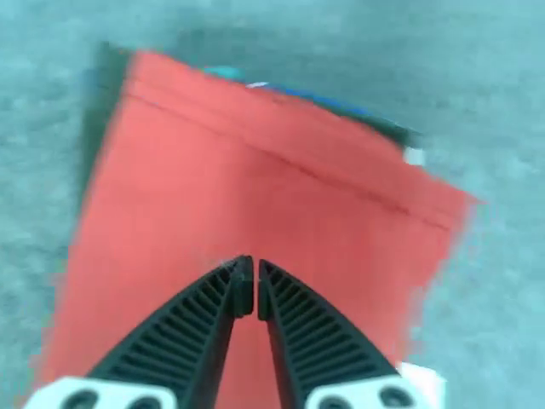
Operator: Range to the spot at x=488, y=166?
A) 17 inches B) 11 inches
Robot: B
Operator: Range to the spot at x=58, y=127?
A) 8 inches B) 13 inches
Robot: A
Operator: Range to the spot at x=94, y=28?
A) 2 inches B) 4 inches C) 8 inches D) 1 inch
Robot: C
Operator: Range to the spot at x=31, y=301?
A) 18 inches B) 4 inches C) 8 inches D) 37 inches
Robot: C
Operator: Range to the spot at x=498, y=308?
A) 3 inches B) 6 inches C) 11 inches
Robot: C
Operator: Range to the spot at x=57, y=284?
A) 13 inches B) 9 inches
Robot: B
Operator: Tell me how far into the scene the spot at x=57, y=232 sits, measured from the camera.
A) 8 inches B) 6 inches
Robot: A
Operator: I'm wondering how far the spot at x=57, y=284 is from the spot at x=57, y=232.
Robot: 1 inch
